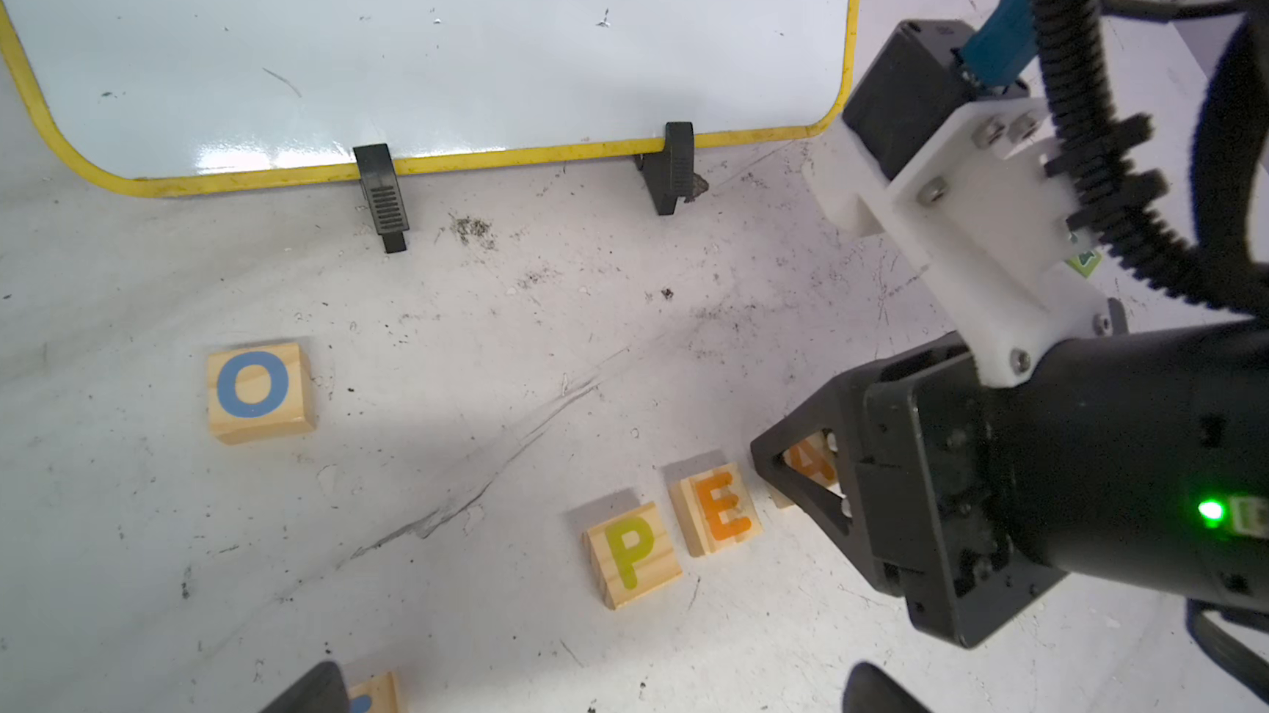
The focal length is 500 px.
How wide is the cube at <713, 507>, for grasping purposes? Tell me briefly. For the cube at <713, 507>, the width is 0.032 m.
Checking: how far is the whiteboard from my camera right now? Tell me briefly. In camera coordinates, the whiteboard has a depth of 0.183 m.
I'd like to know the distance between the block at <258, 379> and the cube at <713, 507>. Tell me briefly. A string stretched from the block at <258, 379> to the cube at <713, 507> would measure 0.179 m.
